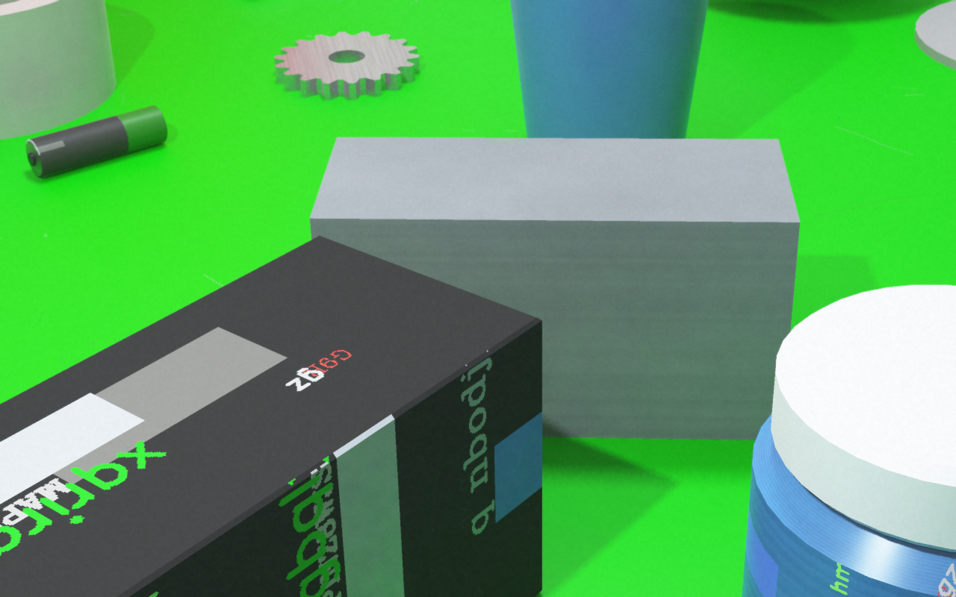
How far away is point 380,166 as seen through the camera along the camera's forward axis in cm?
42.1

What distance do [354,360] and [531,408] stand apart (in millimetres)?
43

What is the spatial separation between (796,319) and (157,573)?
26.2 centimetres

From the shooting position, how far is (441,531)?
0.326 meters

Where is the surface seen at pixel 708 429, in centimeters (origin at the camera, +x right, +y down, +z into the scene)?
(6.1, 3.5, 41.9)

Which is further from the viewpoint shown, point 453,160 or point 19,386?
point 19,386

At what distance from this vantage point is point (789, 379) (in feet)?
0.820

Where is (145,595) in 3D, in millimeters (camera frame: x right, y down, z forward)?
(-54, 49, 260)

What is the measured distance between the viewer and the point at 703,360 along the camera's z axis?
40.9 cm

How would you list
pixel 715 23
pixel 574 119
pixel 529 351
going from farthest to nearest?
pixel 715 23 → pixel 574 119 → pixel 529 351

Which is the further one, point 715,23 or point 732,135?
point 715,23

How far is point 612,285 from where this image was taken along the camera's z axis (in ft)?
1.310

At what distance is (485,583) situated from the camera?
346 millimetres

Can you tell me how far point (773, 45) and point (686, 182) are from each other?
28.7cm

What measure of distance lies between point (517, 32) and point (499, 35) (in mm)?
158

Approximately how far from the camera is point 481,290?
402 millimetres

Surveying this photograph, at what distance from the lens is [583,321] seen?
405 millimetres

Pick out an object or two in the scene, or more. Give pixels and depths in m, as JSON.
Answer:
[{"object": "battery", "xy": [95, 141], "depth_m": 0.575}]
